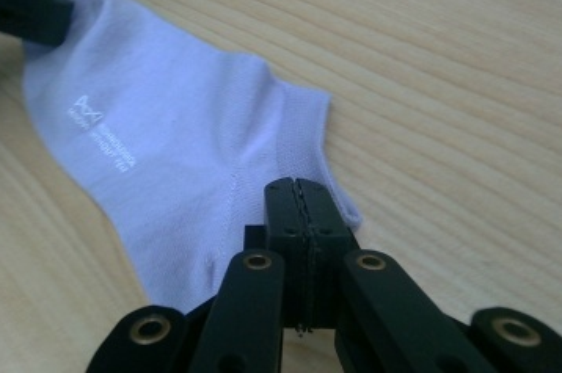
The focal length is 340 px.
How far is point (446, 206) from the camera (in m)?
0.11
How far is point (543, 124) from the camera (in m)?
0.12
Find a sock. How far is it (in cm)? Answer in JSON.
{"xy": [170, 121], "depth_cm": 12.4}
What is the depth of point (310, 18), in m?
0.16
